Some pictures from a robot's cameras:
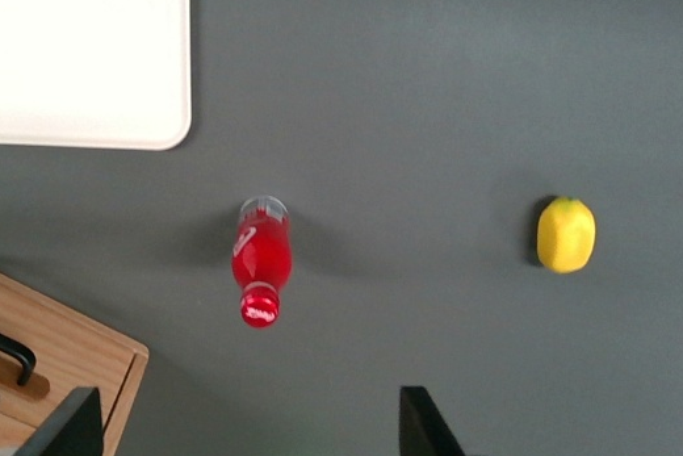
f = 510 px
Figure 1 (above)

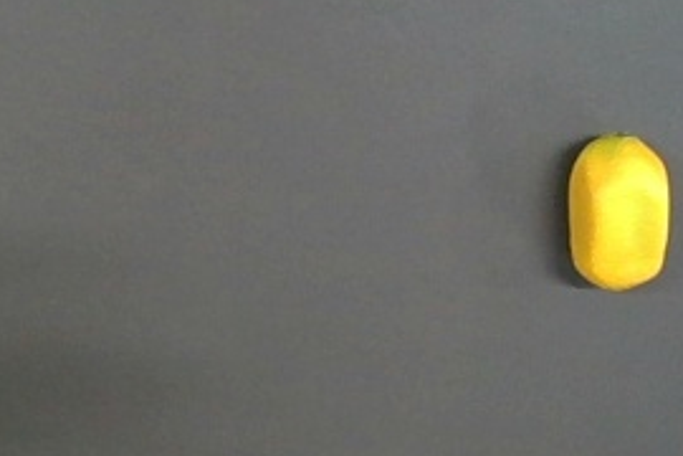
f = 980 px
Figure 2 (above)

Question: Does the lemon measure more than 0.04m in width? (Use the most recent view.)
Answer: Yes.

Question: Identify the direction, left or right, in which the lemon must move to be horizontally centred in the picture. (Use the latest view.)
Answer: Left.

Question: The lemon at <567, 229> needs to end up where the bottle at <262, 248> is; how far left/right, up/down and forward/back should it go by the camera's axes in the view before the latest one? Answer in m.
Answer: Left by 0.300m, down by 0.015m, back by 0.081m.

